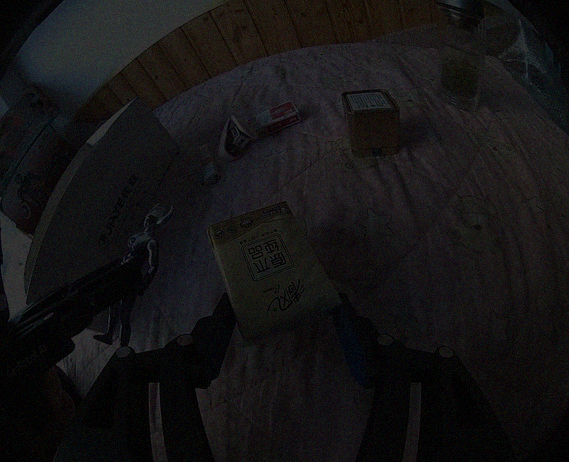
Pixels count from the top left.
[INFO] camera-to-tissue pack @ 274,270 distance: 4.3 inches
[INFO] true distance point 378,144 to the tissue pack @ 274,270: 5.8 inches
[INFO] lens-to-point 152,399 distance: 5.3 inches
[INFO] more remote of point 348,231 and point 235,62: Point 235,62
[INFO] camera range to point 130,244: 4.7 inches
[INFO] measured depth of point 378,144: 6.7 inches
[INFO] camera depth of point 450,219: 5.3 inches
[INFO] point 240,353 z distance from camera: 5.6 inches
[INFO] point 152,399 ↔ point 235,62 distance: 27.9 inches
